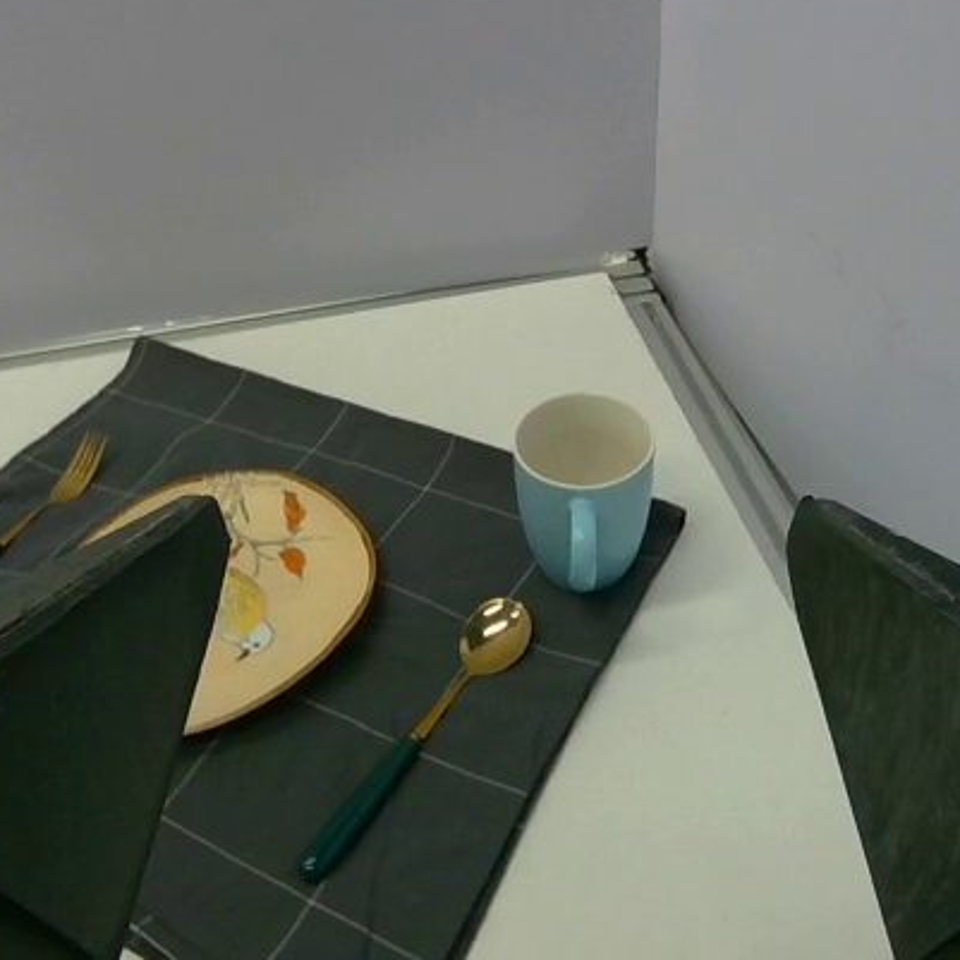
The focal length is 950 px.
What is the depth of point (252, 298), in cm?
86.5
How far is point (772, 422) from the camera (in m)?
0.699
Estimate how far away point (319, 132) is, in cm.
78.0
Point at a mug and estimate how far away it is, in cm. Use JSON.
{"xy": [585, 494], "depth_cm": 51.1}
